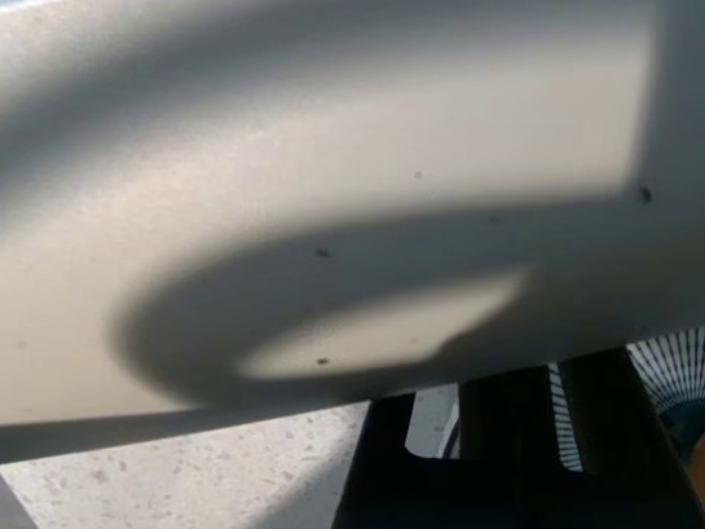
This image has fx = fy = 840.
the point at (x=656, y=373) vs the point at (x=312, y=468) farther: point at (x=312, y=468)
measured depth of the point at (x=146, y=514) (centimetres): 31.0
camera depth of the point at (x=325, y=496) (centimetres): 30.5
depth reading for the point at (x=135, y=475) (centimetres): 30.0
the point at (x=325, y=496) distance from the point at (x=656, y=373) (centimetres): 12.5
